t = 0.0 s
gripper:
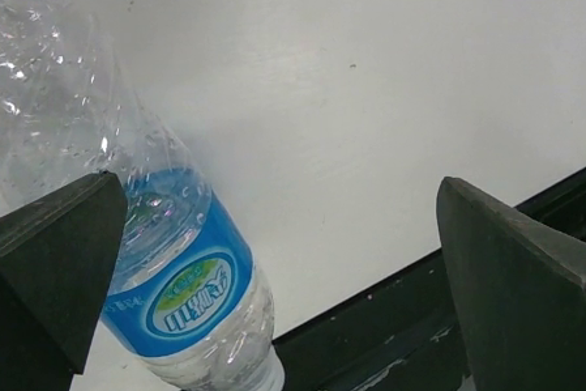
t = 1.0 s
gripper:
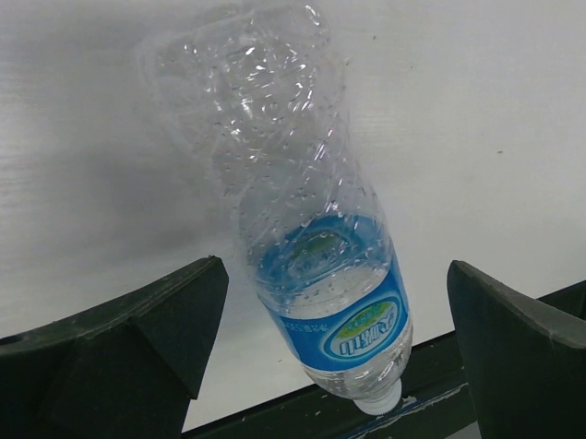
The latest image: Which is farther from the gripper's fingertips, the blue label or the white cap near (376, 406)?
the white cap
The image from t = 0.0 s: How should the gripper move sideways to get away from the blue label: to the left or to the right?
right
